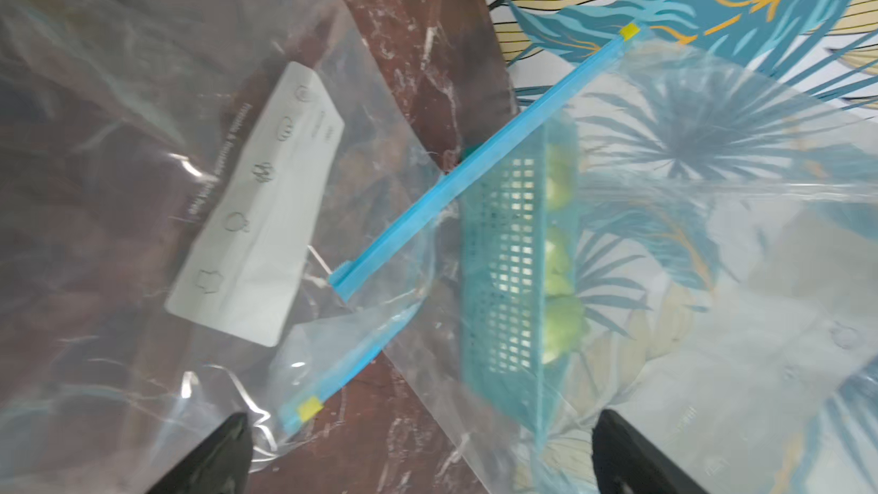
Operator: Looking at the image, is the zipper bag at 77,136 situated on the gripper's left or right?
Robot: left
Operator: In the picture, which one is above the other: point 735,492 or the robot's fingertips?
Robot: the robot's fingertips
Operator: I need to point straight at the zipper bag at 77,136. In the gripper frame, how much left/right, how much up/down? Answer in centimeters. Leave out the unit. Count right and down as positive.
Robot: (-12.6, -5.5)
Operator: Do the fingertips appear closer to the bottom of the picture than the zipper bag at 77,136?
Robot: yes
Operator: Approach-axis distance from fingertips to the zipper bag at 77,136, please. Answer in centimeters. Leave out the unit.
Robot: 6.8
